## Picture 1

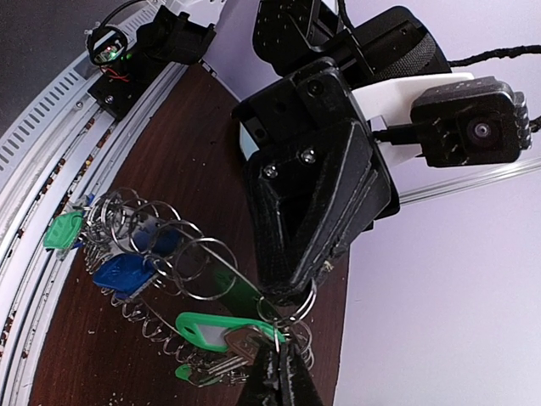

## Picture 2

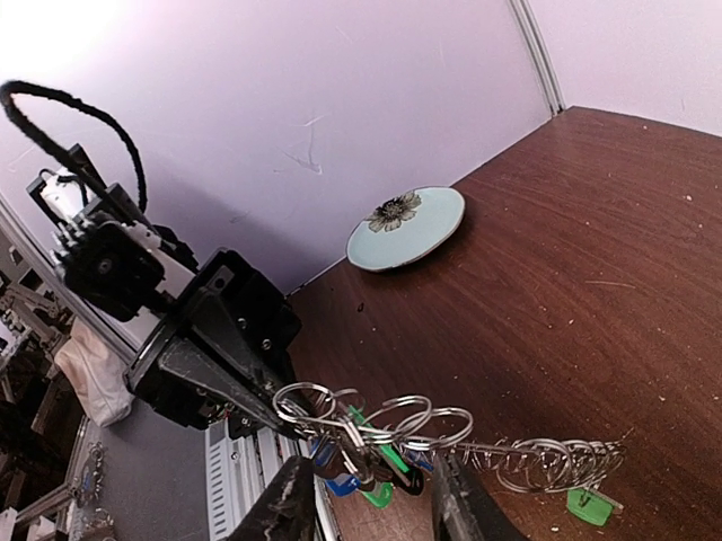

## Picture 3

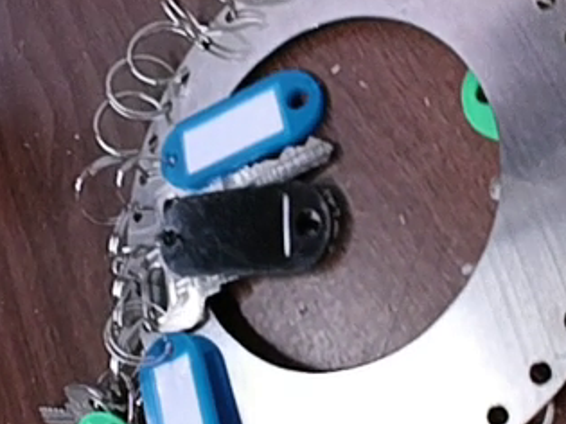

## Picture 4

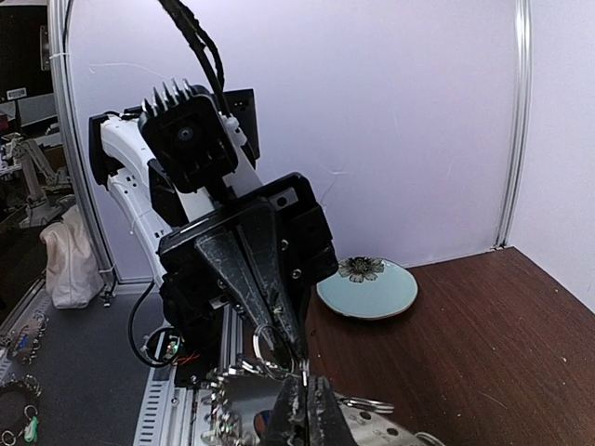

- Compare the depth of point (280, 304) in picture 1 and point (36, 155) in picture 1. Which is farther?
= point (36, 155) in picture 1
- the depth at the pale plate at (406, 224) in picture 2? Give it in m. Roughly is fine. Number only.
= 0.60
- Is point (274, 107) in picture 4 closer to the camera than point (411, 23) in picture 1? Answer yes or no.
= No
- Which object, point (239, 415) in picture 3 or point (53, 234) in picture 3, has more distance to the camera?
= point (53, 234) in picture 3
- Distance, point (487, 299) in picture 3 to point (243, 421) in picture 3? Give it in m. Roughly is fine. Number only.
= 0.06
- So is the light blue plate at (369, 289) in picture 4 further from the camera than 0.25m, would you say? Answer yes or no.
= Yes
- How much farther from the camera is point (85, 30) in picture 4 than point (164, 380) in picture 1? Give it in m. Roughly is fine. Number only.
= 0.10
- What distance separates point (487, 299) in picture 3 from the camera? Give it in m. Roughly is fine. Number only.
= 0.11
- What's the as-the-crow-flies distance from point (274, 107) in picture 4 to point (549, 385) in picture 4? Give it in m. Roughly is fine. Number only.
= 0.68
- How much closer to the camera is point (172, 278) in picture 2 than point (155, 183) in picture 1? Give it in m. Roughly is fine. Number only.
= 0.18
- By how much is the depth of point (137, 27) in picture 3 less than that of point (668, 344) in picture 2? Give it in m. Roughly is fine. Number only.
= 0.05
